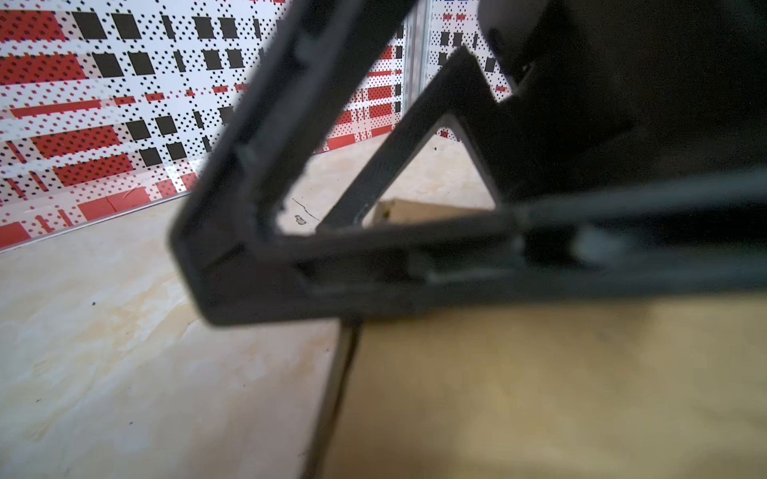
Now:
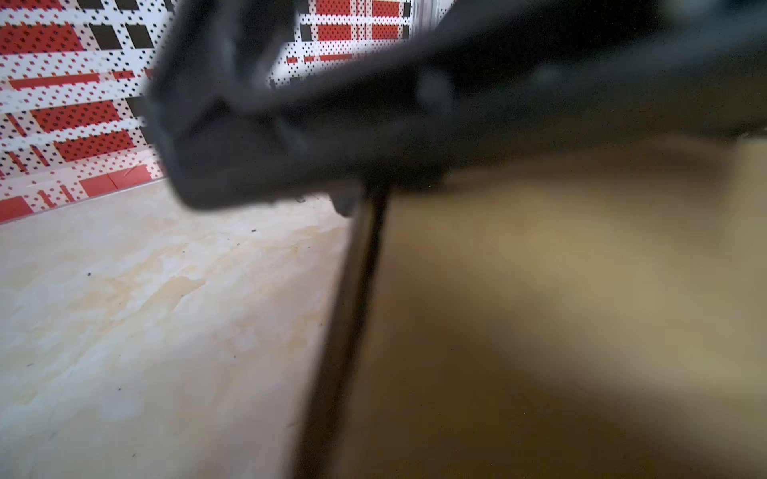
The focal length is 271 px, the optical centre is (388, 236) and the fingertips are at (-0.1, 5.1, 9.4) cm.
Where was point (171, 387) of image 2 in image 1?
[181, 418]
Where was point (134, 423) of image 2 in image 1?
[146, 456]
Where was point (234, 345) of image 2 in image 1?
[243, 373]
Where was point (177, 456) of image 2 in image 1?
out of view
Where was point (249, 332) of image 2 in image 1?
[258, 359]
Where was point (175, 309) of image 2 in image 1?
[183, 337]
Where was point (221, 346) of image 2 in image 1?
[231, 374]
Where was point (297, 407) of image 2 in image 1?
[307, 436]
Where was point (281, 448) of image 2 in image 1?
[294, 477]
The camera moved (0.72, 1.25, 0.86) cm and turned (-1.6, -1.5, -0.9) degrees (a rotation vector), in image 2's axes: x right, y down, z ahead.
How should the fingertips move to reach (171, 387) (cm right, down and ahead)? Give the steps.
Same point in image 1: (181, 418)
Lens distortion: small
Corrected for the turn = (181, 418) rotated by (1.6, 1.5, 0.9) degrees = (193, 401)
Shift in x = 193 − 171 = 22 px
Pixels from centre = 193 − 388 = -195 px
Depth = (focal length × move right − pixels from centre × move ahead) / shift = (271 × 0.72 − (-195) × 0.86) / 22 = (195.12 − (-167.7)) / 22 = 362.82 / 22 = 16.5 cm
Right of the camera ≈ -13.3 cm
Down from the camera ≈ 8.6 cm
From the fingertips = (right, down, depth) − fingertips = (-13.3, 8.6, 16.5) − (-0.1, 5.1, 9.4) = (-13.2, 3.5, 7.1) cm
Between the fingers? no
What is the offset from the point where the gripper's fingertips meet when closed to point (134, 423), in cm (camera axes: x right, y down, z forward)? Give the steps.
Same point in image 1: (146, 456)
Lens distortion: small
Corrected for the turn = (146, 456) rotated by (1.6, 1.5, 0.9) degrees = (160, 435)
Shift in x = 160 − 134 = 26 px
Pixels from centre = 160 − 388 = -228 px
Depth = (focal length × move right − pixels from centre × move ahead) / shift = (271 × 0.72 − (-228) × 0.86) / 26 = (195.12 − (-196.08)) / 26 = 391.2 / 26 = 15.0 cm
Right of the camera ≈ -14.2 cm
Down from the camera ≈ 9.7 cm
From the fingertips = (right, down, depth) − fingertips = (-14.2, 9.7, 15.0) − (-0.1, 5.1, 9.4) = (-14.1, 4.6, 5.6) cm
Between the fingers? no
